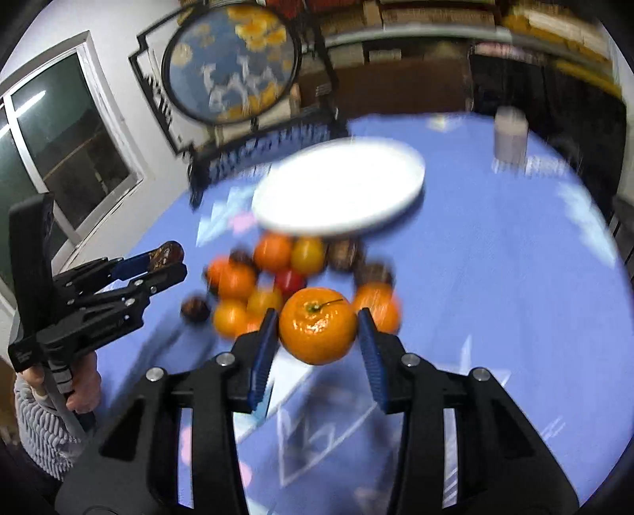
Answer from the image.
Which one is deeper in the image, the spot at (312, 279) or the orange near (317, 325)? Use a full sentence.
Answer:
Between the orange near (317, 325) and the spot at (312, 279), the greater distance from the camera belongs to the spot at (312, 279).
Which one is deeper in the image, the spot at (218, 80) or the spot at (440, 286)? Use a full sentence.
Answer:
Between the spot at (440, 286) and the spot at (218, 80), the greater distance from the camera belongs to the spot at (218, 80).
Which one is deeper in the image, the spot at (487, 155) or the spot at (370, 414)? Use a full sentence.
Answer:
Between the spot at (370, 414) and the spot at (487, 155), the greater distance from the camera belongs to the spot at (487, 155).
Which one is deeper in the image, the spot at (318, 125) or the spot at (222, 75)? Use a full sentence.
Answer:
Between the spot at (222, 75) and the spot at (318, 125), the greater distance from the camera belongs to the spot at (318, 125).
